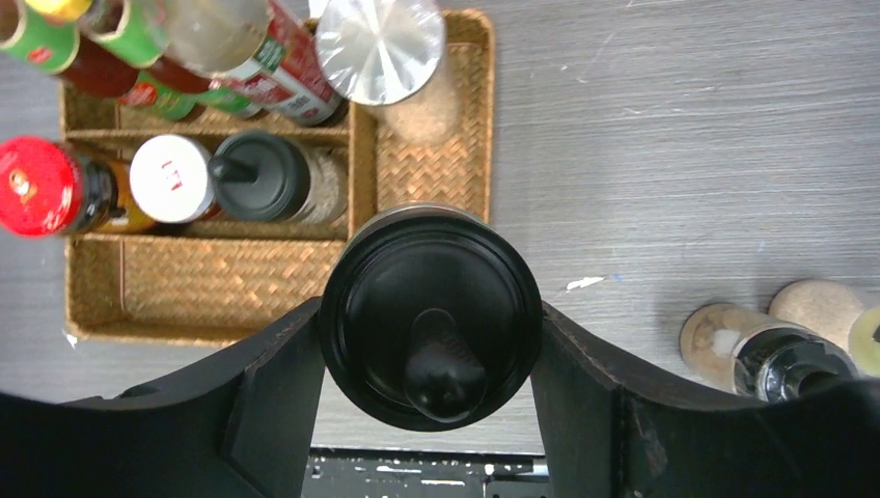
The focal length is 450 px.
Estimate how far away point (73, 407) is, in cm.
4.3
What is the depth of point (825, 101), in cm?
34.5
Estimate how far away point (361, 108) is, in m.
0.346
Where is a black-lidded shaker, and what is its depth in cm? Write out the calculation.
Position in the image: (431, 311)
Edge pixels: (379, 418), (483, 224)
Apparent size = sqrt((483 - 379)**2 + (418 - 224)**2) = 220 px
Real size ~ 6.0 cm
Distance from the camera = focal length * real size / apparent size = 450 * 6.0 / 220 = 12.3 cm
